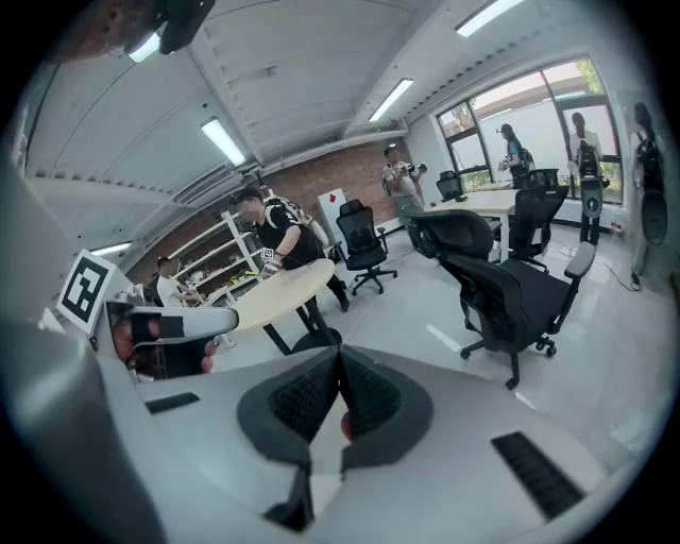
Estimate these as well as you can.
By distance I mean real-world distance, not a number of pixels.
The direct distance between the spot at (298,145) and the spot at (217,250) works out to 2.91 m.
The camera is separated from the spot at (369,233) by 2.18 m.
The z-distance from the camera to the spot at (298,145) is 3.07 m.
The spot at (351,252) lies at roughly 2.32 m from the camera.
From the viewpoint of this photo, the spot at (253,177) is 3.05 m away.
